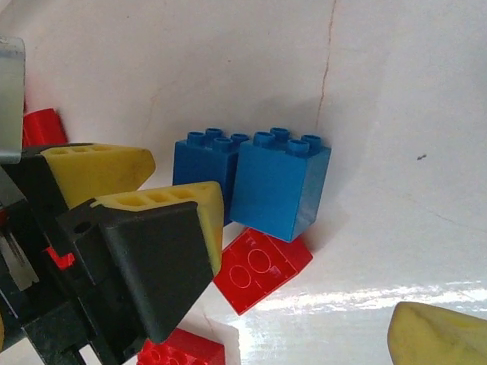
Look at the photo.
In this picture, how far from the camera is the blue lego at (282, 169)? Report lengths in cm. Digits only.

16.6

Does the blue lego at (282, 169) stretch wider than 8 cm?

No

